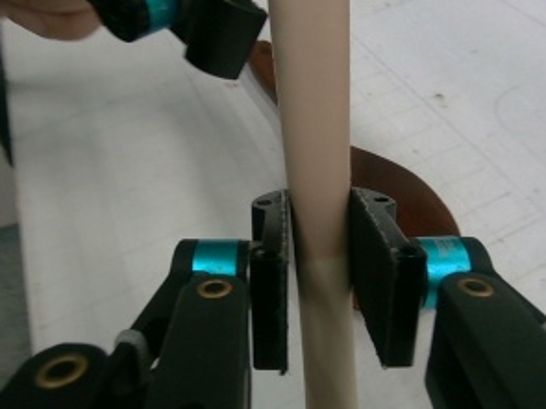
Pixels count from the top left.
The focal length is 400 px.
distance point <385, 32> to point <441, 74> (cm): 6.2
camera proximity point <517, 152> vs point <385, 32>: point <517, 152>
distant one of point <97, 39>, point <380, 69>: point <97, 39>
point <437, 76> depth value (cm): 26.8
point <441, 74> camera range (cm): 26.8
